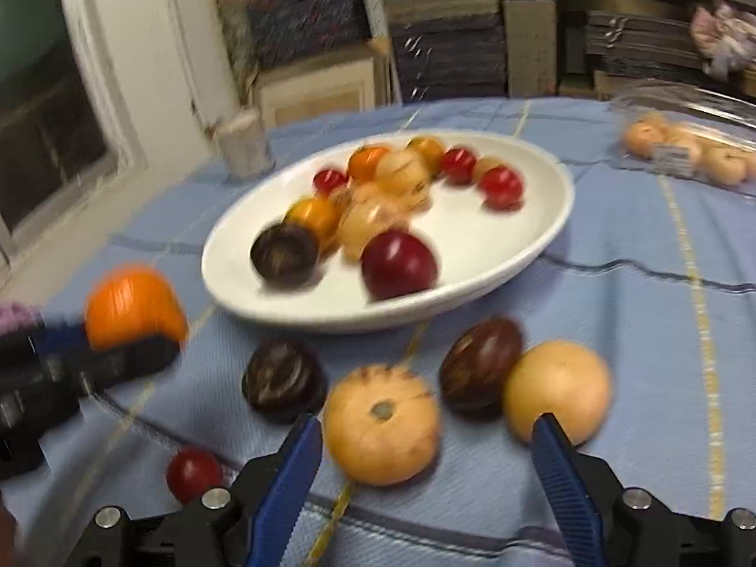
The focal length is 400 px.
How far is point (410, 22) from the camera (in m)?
1.064
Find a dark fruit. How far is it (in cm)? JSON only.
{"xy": [480, 365], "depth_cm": 14.5}
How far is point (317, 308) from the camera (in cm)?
22.0
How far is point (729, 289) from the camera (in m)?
0.189
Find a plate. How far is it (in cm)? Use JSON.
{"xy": [227, 279], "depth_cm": 23.2}
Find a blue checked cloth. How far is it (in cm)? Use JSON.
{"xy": [753, 349], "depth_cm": 15.5}
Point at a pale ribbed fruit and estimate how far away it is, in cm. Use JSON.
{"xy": [384, 426], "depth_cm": 13.5}
